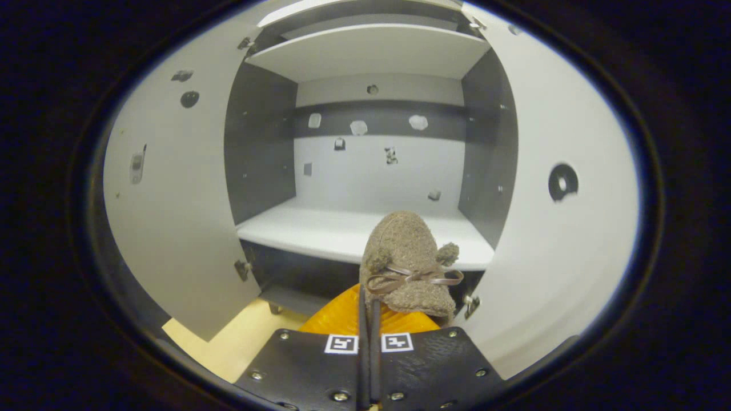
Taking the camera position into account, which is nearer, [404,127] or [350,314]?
[350,314]

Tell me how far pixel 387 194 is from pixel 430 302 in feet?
1.369

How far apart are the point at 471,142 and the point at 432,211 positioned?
22.9cm

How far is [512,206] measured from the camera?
0.206 metres

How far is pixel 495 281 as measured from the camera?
0.211m

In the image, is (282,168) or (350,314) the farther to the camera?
(282,168)

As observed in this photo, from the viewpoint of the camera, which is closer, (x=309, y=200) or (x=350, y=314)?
(x=350, y=314)

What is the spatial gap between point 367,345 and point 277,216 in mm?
394

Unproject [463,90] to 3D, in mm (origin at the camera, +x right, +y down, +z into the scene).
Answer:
(264, -370, 343)

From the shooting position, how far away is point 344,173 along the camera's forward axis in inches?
19.78

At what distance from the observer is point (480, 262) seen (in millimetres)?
232

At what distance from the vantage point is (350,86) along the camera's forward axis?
401 millimetres

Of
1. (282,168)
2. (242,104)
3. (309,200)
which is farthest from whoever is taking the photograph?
(309,200)

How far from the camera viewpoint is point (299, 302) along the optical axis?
0.342 m

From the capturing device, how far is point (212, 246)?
231mm

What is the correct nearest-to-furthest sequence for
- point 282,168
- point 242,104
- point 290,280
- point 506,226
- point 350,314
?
point 350,314
point 506,226
point 242,104
point 290,280
point 282,168

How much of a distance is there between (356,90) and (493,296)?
60.8 cm

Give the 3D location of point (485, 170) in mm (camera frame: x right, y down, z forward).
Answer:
(240, -90, 306)

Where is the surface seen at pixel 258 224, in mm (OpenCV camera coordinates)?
(-231, 34, 341)

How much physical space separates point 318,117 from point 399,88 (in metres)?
0.246

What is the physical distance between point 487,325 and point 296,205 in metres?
0.529

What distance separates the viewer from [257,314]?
384mm

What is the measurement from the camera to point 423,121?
40.8 cm
